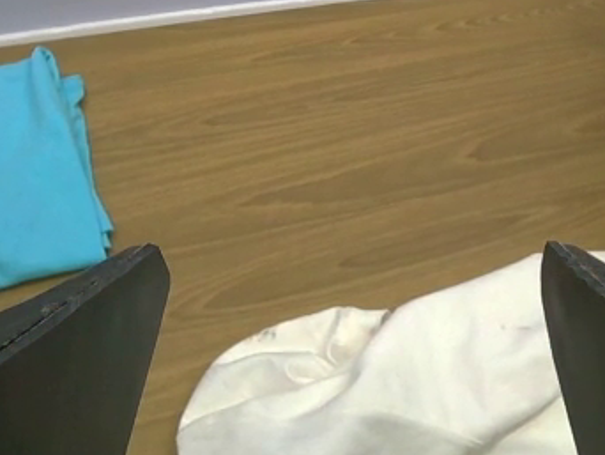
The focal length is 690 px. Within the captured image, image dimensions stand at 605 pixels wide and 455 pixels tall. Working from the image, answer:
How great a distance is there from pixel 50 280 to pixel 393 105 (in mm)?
305

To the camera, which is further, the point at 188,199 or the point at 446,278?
the point at 188,199

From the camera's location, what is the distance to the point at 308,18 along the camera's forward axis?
671mm

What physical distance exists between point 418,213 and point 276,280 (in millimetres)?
121

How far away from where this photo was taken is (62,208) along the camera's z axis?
0.485m

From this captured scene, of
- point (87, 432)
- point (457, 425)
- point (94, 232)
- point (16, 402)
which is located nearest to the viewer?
point (16, 402)

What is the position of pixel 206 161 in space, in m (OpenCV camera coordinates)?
(-0.072, -0.051, 0.540)

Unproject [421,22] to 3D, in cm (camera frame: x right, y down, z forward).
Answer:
(12.0, -20.7, 67.7)

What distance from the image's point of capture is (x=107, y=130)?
55.8 centimetres

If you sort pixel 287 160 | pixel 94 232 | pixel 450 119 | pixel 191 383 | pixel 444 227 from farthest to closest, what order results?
1. pixel 450 119
2. pixel 287 160
3. pixel 444 227
4. pixel 94 232
5. pixel 191 383

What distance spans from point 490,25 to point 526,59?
0.059 metres

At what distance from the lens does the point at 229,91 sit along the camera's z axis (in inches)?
23.36

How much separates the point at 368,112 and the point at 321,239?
146 millimetres

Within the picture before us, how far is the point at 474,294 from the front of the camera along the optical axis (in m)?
0.427

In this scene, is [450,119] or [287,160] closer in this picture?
[287,160]

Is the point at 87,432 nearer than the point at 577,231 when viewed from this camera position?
Yes

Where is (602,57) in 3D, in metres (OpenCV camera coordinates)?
(0.301, -0.170, 0.656)

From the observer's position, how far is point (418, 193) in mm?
529

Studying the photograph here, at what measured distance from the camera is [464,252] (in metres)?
0.494

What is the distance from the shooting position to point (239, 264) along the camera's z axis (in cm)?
48.0

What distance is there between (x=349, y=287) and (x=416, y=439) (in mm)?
130

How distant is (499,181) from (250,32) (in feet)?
0.905

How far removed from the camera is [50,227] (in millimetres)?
474
